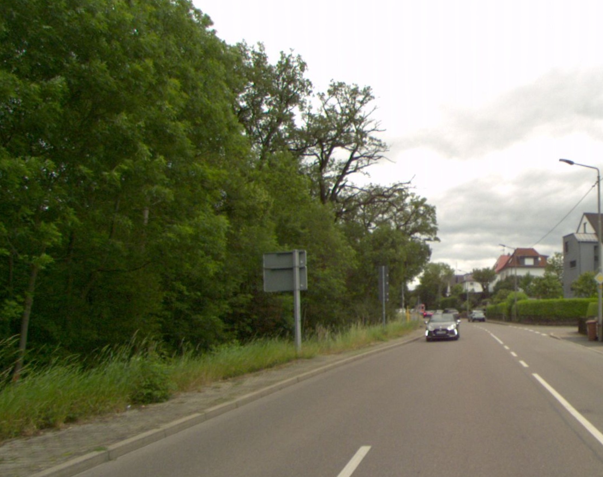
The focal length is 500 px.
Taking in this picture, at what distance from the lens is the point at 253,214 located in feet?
75.7

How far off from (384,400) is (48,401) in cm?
495

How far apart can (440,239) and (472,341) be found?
52.4 metres

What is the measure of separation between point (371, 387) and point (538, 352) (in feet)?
27.4

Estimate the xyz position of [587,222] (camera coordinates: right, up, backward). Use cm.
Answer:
(3596, 275, -5677)

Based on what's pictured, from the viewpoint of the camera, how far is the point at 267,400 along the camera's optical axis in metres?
10.0

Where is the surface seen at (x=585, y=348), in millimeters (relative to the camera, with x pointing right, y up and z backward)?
(10529, -3968, -16280)

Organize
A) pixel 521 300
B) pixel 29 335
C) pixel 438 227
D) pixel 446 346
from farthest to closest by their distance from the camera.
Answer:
1. pixel 438 227
2. pixel 521 300
3. pixel 446 346
4. pixel 29 335

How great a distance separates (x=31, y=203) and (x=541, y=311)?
41.4 metres

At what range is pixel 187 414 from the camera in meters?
8.88

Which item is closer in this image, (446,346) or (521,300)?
(446,346)

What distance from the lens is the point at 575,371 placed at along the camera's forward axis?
1067 centimetres

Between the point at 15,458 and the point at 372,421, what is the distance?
14.1 feet

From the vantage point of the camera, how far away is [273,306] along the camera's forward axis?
2696 centimetres

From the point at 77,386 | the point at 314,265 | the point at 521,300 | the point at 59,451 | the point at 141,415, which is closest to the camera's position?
the point at 59,451

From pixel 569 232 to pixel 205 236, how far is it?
179ft

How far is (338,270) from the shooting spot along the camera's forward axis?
35255 mm

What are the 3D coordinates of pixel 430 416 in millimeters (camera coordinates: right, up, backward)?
(2013, -2800, -7473)

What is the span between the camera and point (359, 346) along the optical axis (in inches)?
841

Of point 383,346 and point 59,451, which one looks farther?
point 383,346

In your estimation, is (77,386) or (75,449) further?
(77,386)

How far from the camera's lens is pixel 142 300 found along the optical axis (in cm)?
1775

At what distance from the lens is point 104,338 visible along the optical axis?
15.9 m
